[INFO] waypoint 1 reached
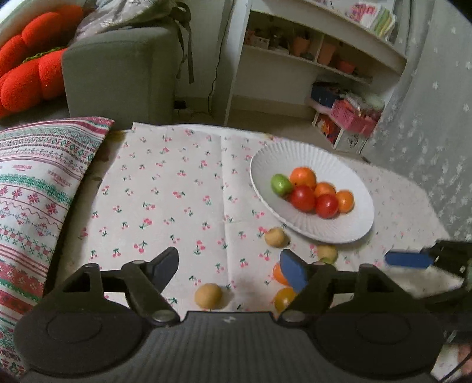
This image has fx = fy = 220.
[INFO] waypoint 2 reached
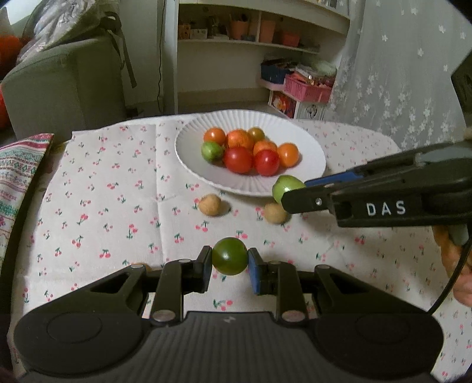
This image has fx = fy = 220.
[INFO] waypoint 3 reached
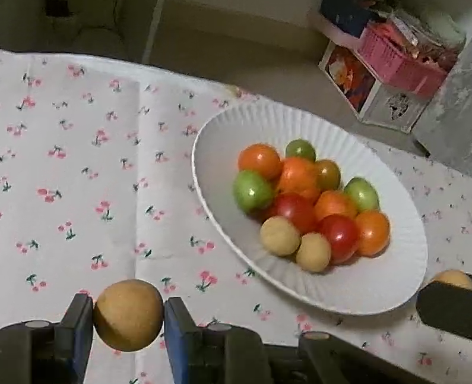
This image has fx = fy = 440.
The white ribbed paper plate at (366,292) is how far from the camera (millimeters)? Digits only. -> 297
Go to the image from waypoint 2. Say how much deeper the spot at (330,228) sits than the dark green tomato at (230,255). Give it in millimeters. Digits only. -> 110
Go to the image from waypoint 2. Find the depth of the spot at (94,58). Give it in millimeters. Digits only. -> 356
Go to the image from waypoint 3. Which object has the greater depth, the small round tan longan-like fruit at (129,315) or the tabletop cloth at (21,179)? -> tabletop cloth
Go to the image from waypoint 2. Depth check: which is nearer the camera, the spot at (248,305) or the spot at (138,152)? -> spot at (248,305)
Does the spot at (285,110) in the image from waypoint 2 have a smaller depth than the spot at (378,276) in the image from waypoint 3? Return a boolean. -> false
